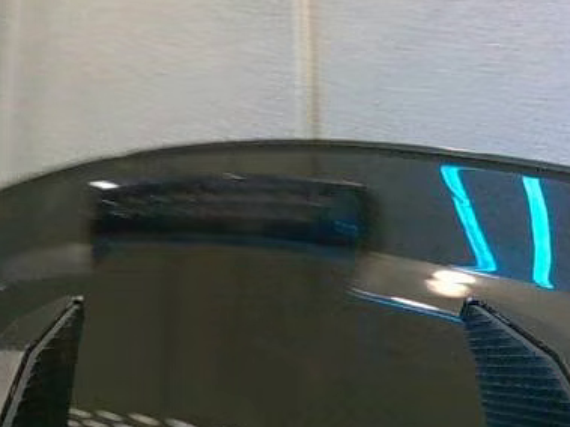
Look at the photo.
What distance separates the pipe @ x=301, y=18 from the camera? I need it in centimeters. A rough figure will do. The camera is 47 cm from the pipe @ x=301, y=18.
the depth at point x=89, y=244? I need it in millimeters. Looks like 328 mm.
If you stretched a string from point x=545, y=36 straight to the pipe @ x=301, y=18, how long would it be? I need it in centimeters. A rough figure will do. 17 cm
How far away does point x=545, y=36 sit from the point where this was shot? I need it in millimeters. Around 399 mm.
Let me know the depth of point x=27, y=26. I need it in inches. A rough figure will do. About 24 in.
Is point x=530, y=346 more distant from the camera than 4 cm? Yes
